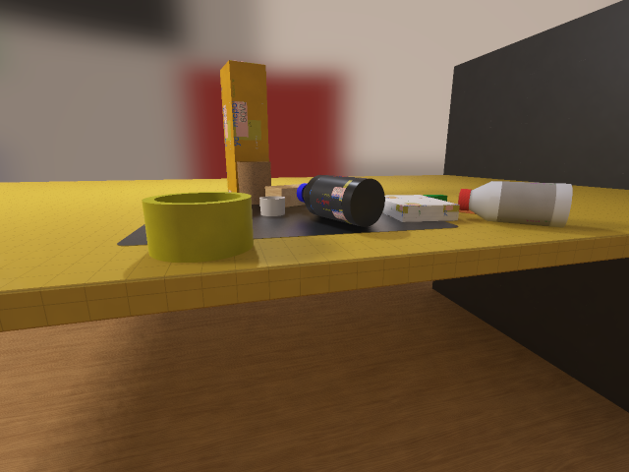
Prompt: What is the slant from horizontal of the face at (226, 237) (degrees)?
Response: Approx. 90°

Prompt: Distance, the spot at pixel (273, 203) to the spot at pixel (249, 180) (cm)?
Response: Approx. 13.0 cm

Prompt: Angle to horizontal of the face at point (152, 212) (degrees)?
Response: Approx. 90°

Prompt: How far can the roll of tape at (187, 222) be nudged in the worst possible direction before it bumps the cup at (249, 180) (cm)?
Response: Approx. 22.6 cm

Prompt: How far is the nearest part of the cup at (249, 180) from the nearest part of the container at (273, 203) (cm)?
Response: Approx. 8.6 cm

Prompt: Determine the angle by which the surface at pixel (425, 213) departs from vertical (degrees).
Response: Approx. 0°

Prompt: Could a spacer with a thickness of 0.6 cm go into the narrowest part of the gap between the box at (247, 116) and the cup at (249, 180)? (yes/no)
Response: Yes

